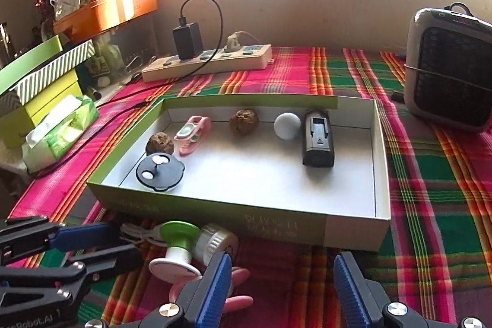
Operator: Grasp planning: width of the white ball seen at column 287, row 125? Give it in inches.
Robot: 1.0 in
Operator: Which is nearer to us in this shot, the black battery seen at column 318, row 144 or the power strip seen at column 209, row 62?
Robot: the black battery
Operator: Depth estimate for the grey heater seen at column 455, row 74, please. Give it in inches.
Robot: 8.2 in
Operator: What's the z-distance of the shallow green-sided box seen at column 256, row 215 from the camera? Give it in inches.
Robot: 6.2 in
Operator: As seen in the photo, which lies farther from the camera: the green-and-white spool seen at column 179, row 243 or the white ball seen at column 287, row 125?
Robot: the white ball
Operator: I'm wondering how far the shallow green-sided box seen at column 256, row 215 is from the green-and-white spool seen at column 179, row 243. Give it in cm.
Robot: 5.2 cm
